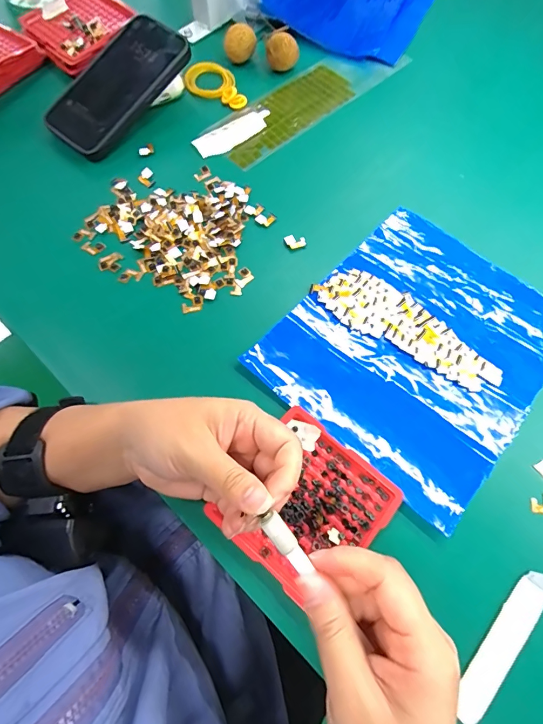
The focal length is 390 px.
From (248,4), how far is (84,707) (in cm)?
66.0

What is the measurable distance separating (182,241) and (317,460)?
228mm

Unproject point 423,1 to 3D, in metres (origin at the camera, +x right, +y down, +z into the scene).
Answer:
(0.205, -0.485, 0.527)

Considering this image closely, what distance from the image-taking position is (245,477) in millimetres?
206

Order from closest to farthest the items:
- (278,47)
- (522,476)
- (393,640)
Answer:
1. (393,640)
2. (522,476)
3. (278,47)

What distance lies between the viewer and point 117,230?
1.194 ft

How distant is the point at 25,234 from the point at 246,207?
21.0cm

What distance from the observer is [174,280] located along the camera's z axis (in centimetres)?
34.3

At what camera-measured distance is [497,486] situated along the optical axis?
0.931ft

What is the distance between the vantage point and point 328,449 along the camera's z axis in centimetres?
29.0

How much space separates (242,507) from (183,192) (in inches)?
12.33

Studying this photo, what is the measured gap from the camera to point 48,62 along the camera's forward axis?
45.0cm

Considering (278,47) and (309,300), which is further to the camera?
(278,47)

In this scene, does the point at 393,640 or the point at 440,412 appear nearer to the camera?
the point at 393,640

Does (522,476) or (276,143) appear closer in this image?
(522,476)

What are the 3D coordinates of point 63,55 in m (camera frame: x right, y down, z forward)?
(-0.234, -0.346, 0.442)

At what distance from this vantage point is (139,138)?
0.411 metres

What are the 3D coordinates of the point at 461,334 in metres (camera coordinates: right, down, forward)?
(0.160, -0.023, 0.330)

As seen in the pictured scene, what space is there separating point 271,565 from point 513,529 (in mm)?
170

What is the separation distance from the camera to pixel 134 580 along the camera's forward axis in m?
0.277

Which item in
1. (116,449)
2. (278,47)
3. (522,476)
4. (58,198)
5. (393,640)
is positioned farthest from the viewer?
(278,47)

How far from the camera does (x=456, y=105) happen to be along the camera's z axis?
1.517 ft

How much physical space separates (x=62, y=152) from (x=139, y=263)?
0.537ft
